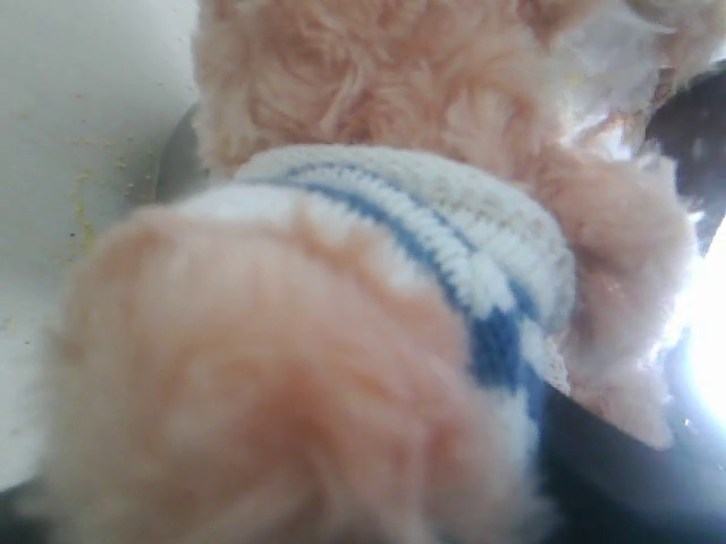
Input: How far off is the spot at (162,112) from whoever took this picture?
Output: 24.9 cm
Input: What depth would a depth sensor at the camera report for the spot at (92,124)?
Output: 21.1 cm
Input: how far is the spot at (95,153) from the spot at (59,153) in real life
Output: 1.6 cm
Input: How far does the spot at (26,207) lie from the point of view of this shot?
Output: 18.5 cm
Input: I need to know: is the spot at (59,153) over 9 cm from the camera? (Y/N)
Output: Y
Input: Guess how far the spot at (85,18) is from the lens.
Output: 21.0 cm
